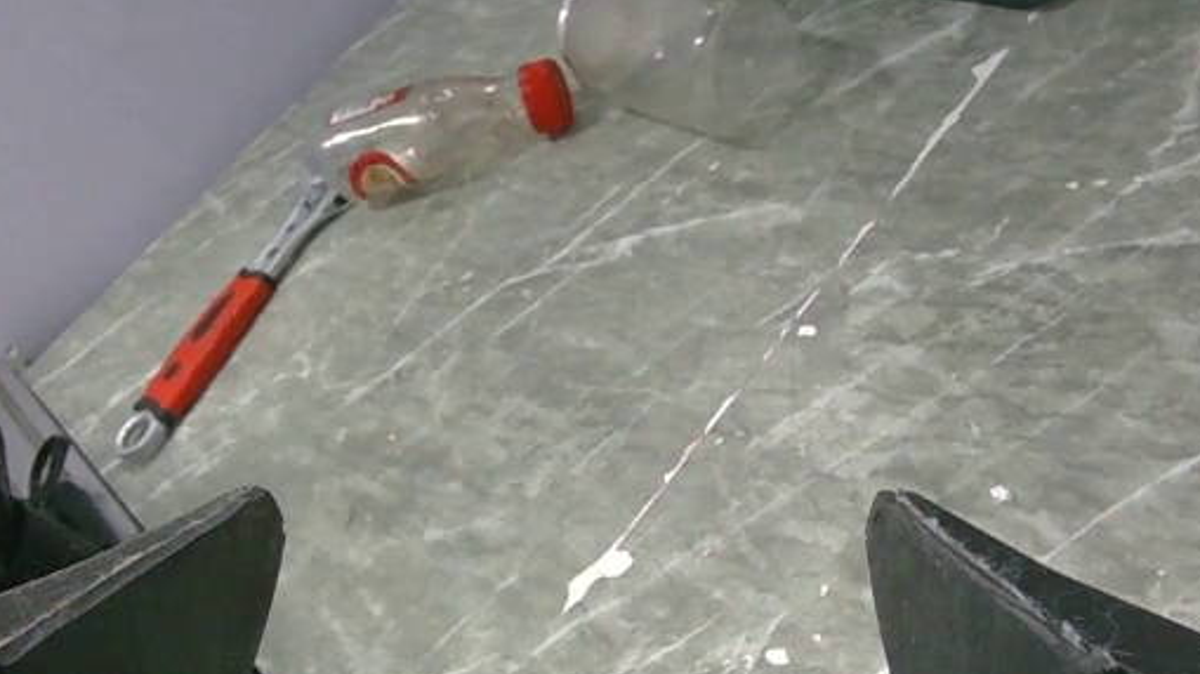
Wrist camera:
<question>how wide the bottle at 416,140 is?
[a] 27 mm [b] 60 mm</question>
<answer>b</answer>
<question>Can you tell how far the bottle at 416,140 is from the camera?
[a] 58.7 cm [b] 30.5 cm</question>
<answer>a</answer>
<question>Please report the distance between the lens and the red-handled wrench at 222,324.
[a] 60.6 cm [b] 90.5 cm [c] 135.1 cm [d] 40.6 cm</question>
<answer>a</answer>
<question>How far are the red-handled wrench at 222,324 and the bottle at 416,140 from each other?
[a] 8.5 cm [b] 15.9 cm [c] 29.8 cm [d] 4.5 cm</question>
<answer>b</answer>
